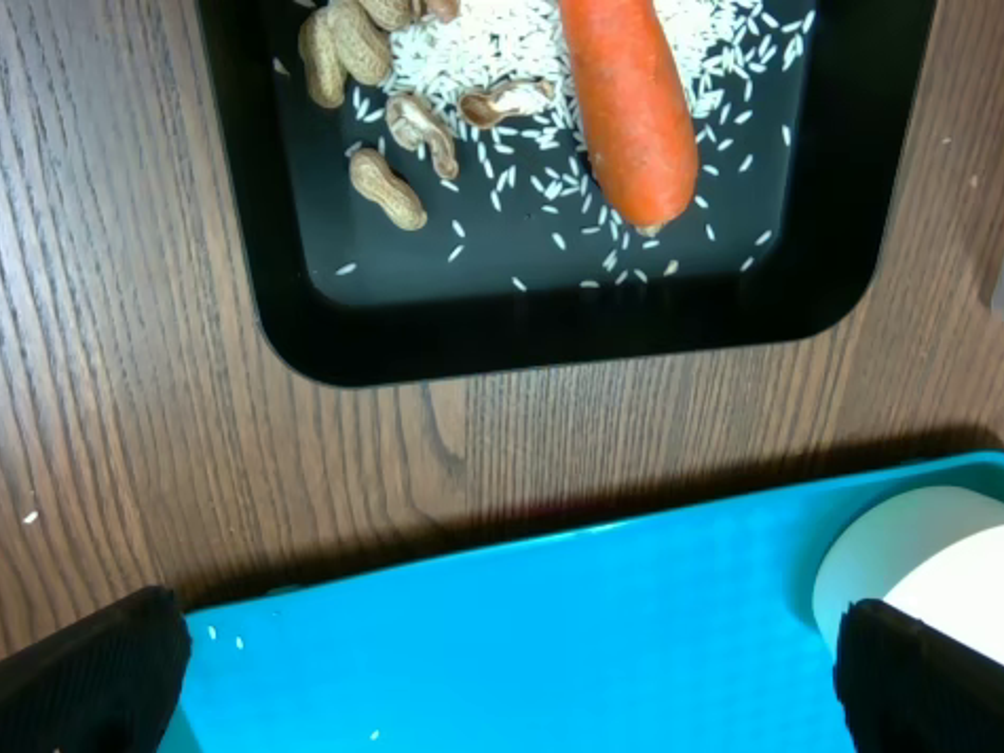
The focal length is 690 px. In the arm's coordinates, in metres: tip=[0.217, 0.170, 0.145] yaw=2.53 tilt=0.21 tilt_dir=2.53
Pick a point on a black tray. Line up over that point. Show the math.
Black tray: at (423, 318)
Going straight down, the gripper lands at: (416, 288)
Offset right in the picture ≈ 0.002 m
Offset up in the picture ≈ -0.010 m
Picture right, in the arm's axes = (cos(yaw), sin(yaw)) = (cos(2.53), sin(2.53)) = (-0.819, 0.574)
Picture up, in the arm's axes = (-sin(yaw), cos(yaw)) = (-0.574, -0.819)
Move = offset right × picture right + offset up × picture up = 0.002 × (-0.819, 0.574) + (-0.010) × (-0.574, -0.819) = (0.004, 0.009) m
New position = tip + move = (0.217, 0.170) + (0.004, 0.009) = (0.221, 0.179) m
Distance to move = √(0.004² + 0.009²) = 0.010 m
Lined up before moving (within 0.02 m)? 0.010 < 0.02, so yes
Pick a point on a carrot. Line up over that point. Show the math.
Carrot: at (630, 94)
Going straight down, the gripper lands at: (416, 288)
Offset right in the picture ≈ 0.059 m
Offset up in the picture ≈ 0.061 m
Picture right, in the arm's axes = (cos(yaw), sin(yaw)) = (cos(2.53), sin(2.53)) = (-0.819, 0.574)
Picture up, in the arm's axes = (-sin(yaw), cos(yaw)) = (-0.574, -0.819)
Move = offset right × picture right + offset up × picture up = 0.059 × (-0.819, 0.574) + 0.061 × (-0.574, -0.819) = (-0.083, -0.016) m
New position = tip + move = (0.217, 0.170) + (-0.083, -0.016) = (0.134, 0.154) m
Distance to move = √((-0.083)² + (-0.016)²) = 0.085 m
Lined up before moving (within 0.02 m)? 0.085 ≥ 0.02, so no
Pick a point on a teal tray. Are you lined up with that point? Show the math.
Teal tray: at (611, 641)
Going straight down, the gripper lands at: (416, 288)
Offset right in the picture ≈ 0.081 m
Offset up in the picture ≈ -0.179 m
Picture right, in the arm's axes = (cos(yaw), sin(yaw)) = (cos(2.53), sin(2.53)) = (-0.819, 0.574)
Picture up, in the arm's axes = (-sin(yaw), cos(yaw)) = (-0.574, -0.819)
Move = offset right × picture right + offset up × picture up = 0.081 × (-0.819, 0.574) + (-0.179) × (-0.574, -0.819) = (0.036, 0.193) m
New position = tip + move = (0.217, 0.170) + (0.036, 0.193) = (0.253, 0.363) m
Distance to move = √(0.036² + 0.193²) = 0.196 m
Lined up (within 0.02 m)? 0.196 ≥ 0.02, so no
